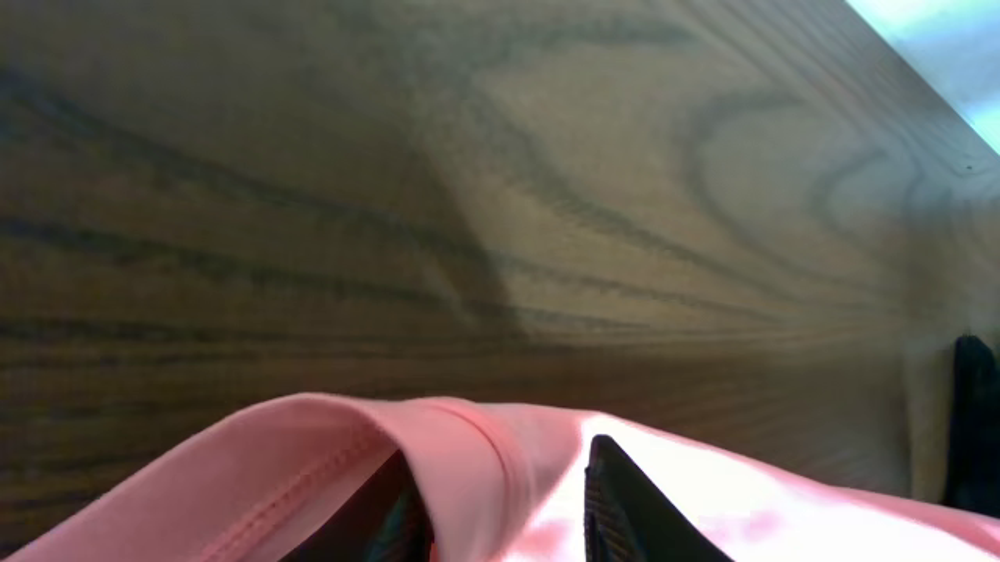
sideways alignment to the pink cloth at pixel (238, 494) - Left 0.043m.
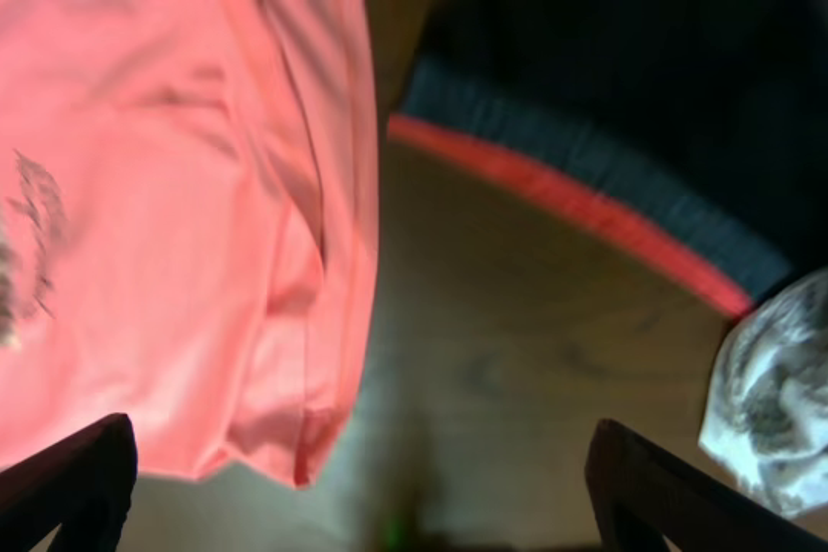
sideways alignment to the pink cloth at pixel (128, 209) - Left 0.157m.
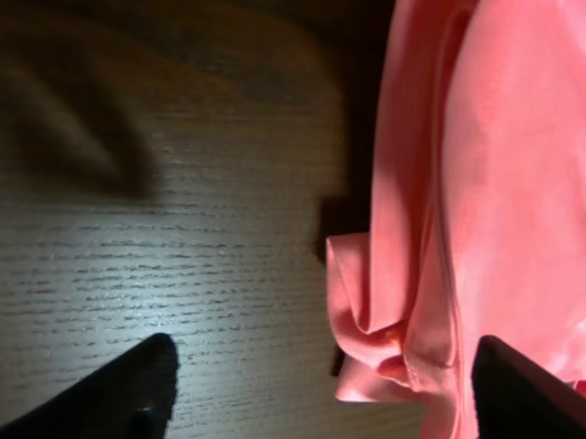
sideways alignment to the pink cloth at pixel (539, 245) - Right 0.069m.
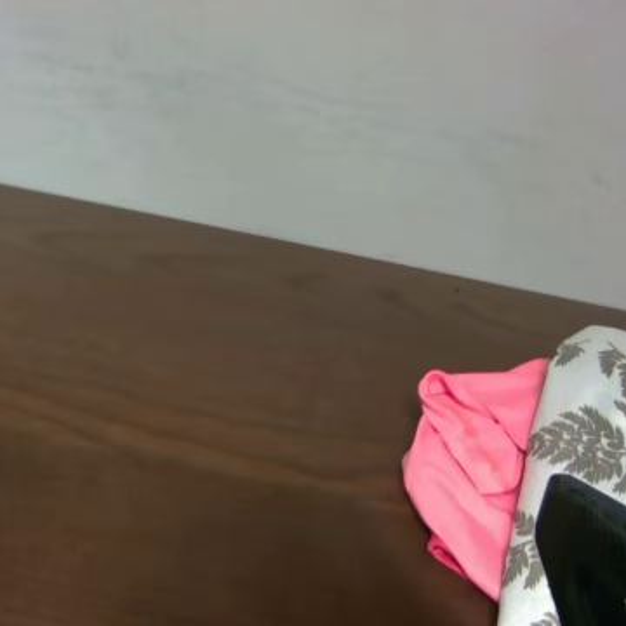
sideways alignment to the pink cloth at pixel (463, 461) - Right 0.112m.
